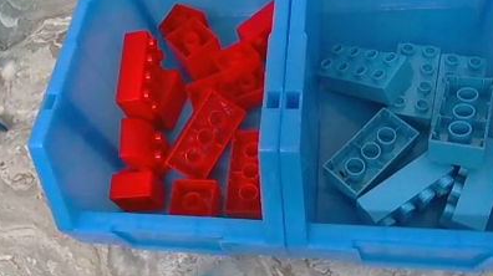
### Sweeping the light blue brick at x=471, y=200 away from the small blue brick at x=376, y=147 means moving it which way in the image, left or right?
Right.

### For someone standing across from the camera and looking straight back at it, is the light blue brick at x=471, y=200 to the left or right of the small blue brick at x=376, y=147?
Left.

